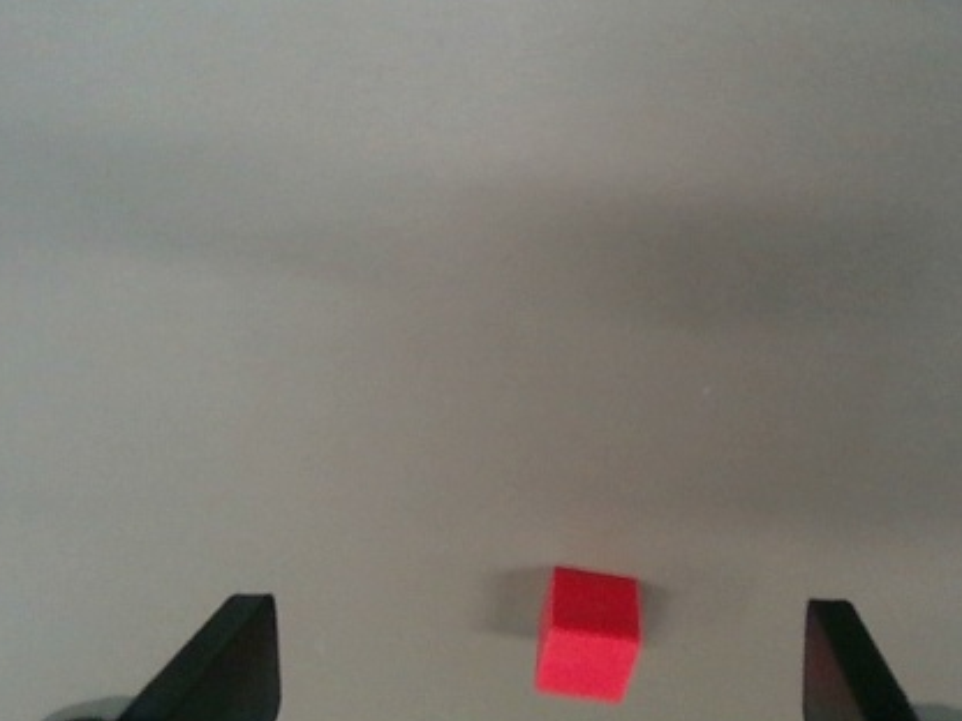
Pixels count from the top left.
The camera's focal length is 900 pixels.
1. the red cube how wide
Answer in a sentence.
In reality, the red cube is 3.7 centimeters wide.
